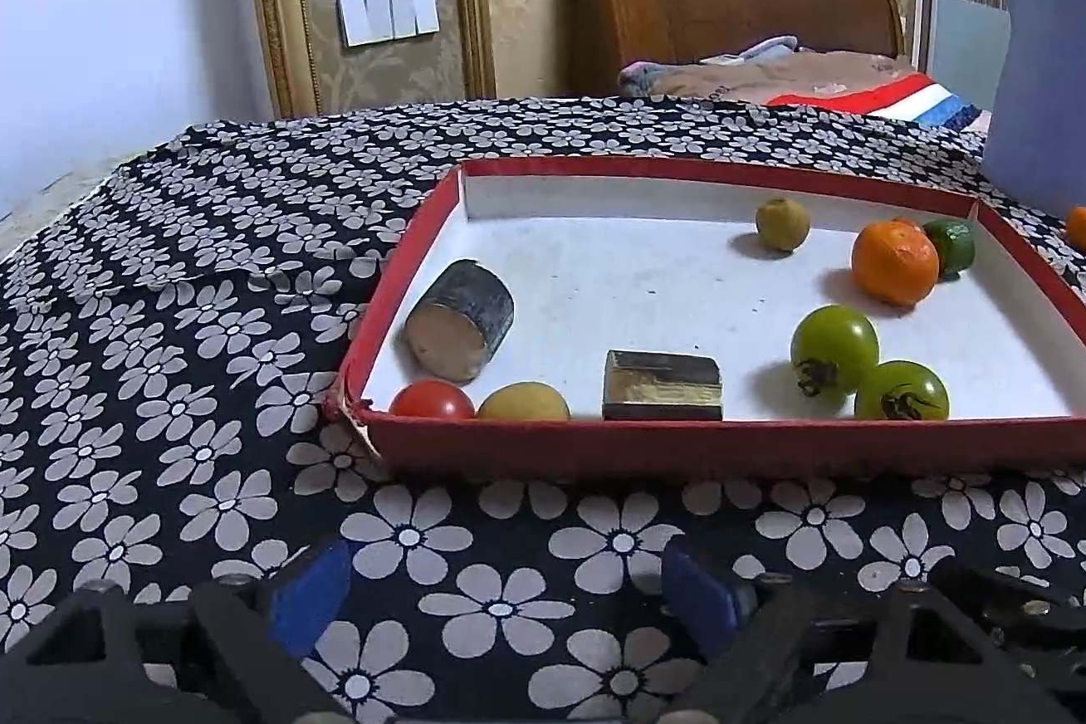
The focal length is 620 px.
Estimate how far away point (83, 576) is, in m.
0.16
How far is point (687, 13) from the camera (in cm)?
116.6
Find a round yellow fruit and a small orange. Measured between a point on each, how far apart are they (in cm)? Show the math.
Round yellow fruit: pixel (529, 400), depth: about 18.8 cm
Small orange: pixel (893, 261), depth: about 23.8 cm
Gap across the image: about 18.0 cm
Depth gap = 23.8 - 18.8 = 5.0 cm
Total distance = sqrt(gap across the image^2 + depth gap^2) = sqrt(18.0^2 + 5.0^2) = 18.7 cm
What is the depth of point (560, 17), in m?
1.10
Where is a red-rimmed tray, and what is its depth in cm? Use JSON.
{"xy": [612, 254], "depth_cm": 29.8}
